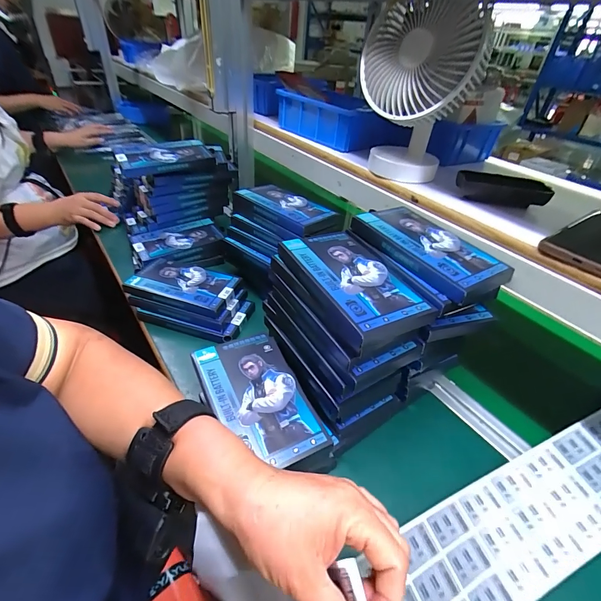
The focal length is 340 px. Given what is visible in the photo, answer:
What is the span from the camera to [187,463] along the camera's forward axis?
0.765 feet

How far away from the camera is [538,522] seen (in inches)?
13.43

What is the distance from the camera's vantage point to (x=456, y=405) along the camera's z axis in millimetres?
471

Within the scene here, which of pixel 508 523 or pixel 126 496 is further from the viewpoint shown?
pixel 508 523

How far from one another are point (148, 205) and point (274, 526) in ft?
2.025

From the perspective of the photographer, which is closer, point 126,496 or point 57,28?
point 126,496

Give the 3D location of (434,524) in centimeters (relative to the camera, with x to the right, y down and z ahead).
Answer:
(12.8, 21.5, 32.3)

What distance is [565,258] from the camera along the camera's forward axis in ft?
1.097

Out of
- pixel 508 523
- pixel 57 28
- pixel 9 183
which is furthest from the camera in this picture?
pixel 57 28

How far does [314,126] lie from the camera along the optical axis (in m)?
0.644

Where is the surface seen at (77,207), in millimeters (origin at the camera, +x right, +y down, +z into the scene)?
(-483, -201, 729)

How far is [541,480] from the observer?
36.5 centimetres

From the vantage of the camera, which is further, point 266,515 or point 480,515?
point 480,515

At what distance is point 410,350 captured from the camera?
36.4 centimetres

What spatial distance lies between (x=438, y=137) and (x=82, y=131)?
1.045 metres

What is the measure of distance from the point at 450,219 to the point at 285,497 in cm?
36.3

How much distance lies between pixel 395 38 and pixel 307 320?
354 millimetres

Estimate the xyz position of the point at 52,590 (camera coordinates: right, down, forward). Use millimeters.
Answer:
(-145, 169, 196)

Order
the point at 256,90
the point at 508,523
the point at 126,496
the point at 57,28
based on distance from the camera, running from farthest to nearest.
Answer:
the point at 57,28
the point at 256,90
the point at 508,523
the point at 126,496

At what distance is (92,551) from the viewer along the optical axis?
226 mm

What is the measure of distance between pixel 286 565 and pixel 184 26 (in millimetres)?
1811

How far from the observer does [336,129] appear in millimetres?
612

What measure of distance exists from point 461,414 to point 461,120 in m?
0.456
